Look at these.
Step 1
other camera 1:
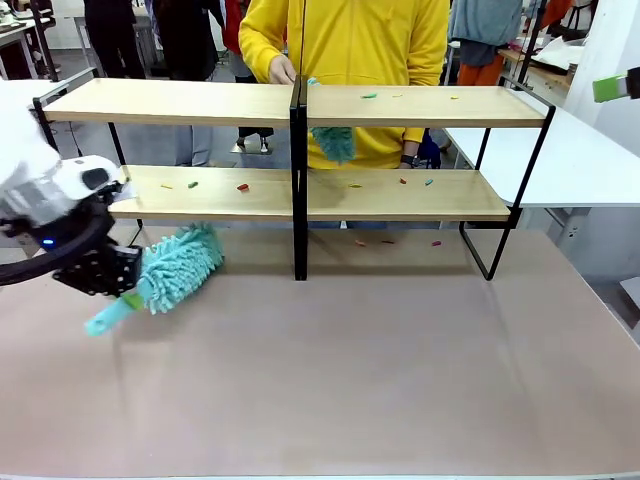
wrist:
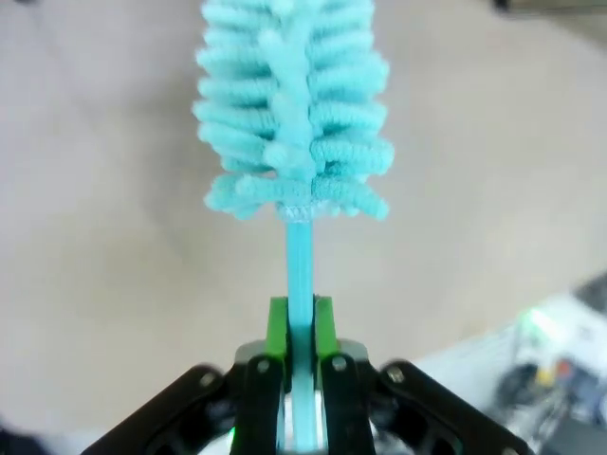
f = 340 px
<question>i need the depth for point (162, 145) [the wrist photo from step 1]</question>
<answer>approximately 21.4cm</answer>
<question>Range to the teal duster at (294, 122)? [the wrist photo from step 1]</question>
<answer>approximately 10.9cm</answer>
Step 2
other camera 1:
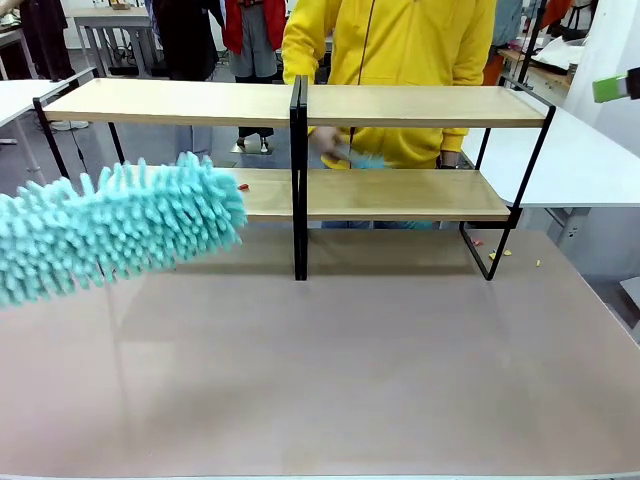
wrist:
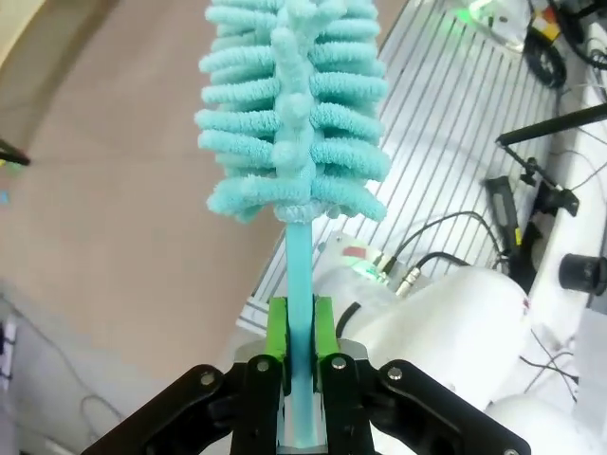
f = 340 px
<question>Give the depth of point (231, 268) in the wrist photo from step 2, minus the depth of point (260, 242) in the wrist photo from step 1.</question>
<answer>20.2cm</answer>
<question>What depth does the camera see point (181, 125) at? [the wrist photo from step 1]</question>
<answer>approximately 21.3cm</answer>
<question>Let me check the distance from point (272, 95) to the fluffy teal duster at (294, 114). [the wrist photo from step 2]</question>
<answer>approximately 1.1cm</answer>
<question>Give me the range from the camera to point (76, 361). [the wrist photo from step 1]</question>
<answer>approximately 24.4cm</answer>
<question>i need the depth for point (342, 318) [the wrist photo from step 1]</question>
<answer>approximately 31.6cm</answer>
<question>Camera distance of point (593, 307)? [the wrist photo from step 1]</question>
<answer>approximately 56.7cm</answer>
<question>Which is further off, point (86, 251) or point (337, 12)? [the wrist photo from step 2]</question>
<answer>point (86, 251)</answer>
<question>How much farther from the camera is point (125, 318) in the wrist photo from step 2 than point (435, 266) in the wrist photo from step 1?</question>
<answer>10.9cm</answer>
